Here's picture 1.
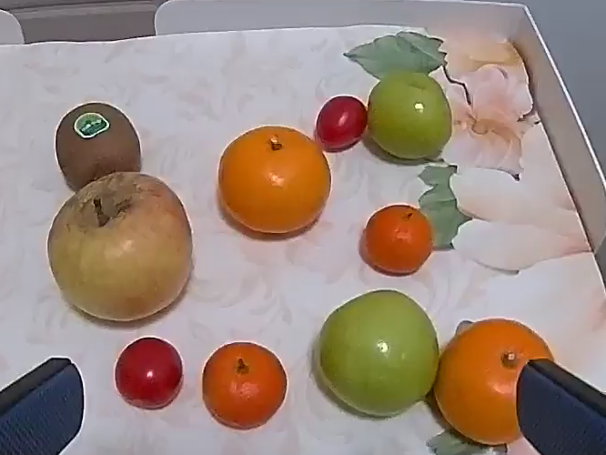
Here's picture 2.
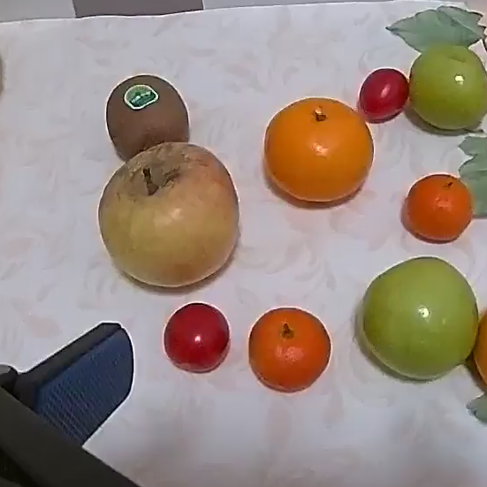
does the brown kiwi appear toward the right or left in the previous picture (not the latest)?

left

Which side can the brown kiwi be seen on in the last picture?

left

